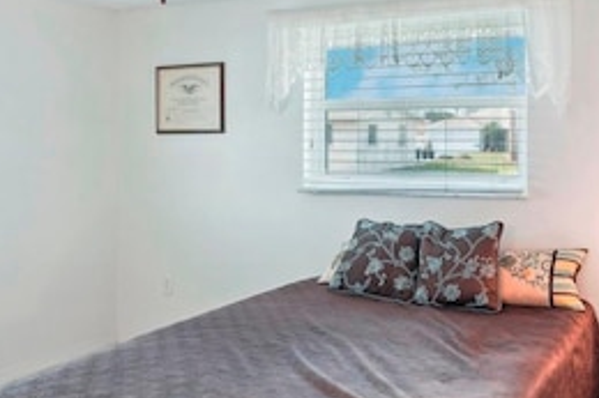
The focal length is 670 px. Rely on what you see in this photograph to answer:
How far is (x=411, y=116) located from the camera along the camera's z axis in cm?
372

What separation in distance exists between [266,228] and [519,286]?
5.66 feet

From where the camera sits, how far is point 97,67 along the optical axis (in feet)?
15.6

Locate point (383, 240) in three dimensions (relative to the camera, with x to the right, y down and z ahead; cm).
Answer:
(44, 20, 343)

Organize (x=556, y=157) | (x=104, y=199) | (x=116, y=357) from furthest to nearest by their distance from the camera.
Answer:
1. (x=104, y=199)
2. (x=556, y=157)
3. (x=116, y=357)

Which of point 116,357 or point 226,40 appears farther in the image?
point 226,40

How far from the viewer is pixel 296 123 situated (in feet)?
13.5

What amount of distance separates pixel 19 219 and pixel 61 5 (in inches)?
52.5

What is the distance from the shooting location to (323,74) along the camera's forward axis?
3990 millimetres

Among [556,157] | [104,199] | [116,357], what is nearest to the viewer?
[116,357]

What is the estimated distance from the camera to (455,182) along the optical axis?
361 cm

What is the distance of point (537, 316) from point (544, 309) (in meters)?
0.12

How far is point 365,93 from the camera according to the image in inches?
151

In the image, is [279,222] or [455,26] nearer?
[455,26]

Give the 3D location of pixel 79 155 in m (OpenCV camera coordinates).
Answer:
(-1.37, -0.31, 4.69)

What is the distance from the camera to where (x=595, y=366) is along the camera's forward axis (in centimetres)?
293

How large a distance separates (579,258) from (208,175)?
2403mm

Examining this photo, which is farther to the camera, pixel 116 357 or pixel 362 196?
pixel 362 196

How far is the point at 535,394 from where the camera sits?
7.08 ft

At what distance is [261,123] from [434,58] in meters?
1.21

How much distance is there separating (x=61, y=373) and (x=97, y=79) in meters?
2.69

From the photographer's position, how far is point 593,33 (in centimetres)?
309

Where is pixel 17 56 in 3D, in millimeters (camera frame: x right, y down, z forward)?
(-1610, -861, 4270)
